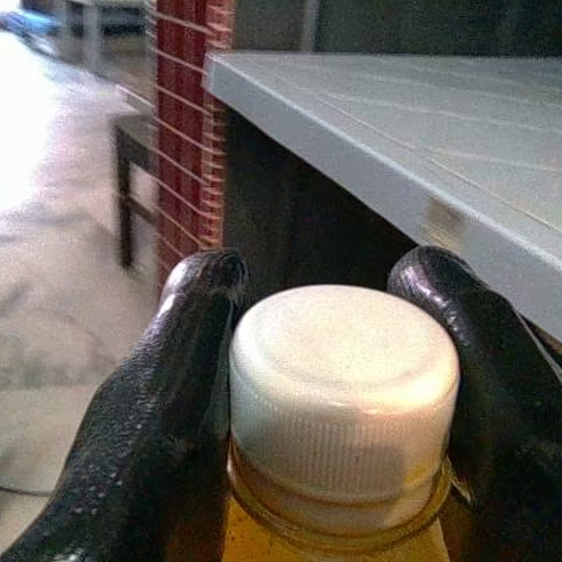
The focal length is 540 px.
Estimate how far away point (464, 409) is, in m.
0.065
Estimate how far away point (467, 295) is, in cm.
7.6
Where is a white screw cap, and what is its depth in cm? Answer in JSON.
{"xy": [342, 395], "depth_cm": 6.0}
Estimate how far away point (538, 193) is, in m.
0.369
